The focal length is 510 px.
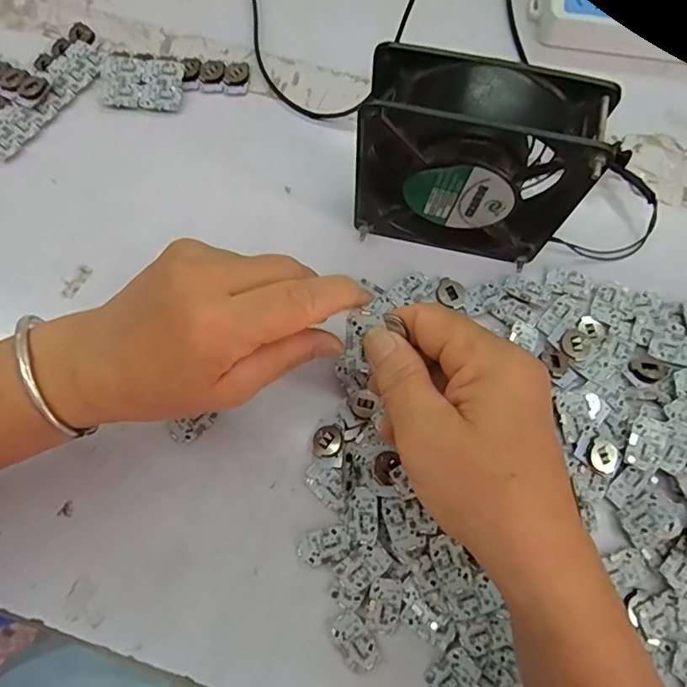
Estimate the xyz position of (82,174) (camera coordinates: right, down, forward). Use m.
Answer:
(-0.181, -0.118, 0.354)

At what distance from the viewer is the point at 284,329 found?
0.209 metres

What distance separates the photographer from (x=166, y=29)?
0.396m

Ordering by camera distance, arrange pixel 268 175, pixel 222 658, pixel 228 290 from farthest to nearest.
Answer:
pixel 268 175 > pixel 222 658 > pixel 228 290

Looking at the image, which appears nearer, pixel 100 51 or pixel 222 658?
pixel 222 658

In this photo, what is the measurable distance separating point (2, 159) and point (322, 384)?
0.282 m

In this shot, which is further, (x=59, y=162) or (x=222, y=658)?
(x=59, y=162)

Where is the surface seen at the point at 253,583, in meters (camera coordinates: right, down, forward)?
(-0.051, 0.136, 0.288)

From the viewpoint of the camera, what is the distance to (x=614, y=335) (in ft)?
1.051

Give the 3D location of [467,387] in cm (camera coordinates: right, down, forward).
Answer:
(4.8, 1.7, 19.4)

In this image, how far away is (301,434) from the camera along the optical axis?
308 mm

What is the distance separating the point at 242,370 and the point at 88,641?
7.44 inches

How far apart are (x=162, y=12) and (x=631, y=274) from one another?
1.319 feet

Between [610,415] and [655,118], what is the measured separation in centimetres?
22.6

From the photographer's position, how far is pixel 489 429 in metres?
0.184

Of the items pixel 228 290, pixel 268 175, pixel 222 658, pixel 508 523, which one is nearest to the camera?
pixel 508 523

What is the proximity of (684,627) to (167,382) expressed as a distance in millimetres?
296

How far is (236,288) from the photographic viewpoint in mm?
205

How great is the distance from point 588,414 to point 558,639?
0.154m

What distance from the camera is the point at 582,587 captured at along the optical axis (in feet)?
0.579

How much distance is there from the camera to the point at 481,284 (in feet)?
1.083

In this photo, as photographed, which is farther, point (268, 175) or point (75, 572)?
point (268, 175)

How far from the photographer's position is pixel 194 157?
1.180ft
